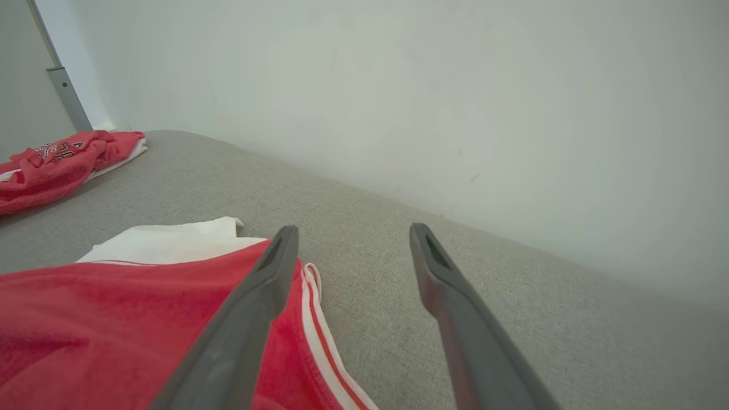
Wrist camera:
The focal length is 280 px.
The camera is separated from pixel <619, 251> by 0.396 metres.
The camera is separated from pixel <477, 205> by 0.465 metres.
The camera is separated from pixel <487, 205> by 0.456 metres.
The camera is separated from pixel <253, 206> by 0.303 metres.
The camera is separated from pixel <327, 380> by 0.147 metres.
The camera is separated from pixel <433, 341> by 0.191 metres.
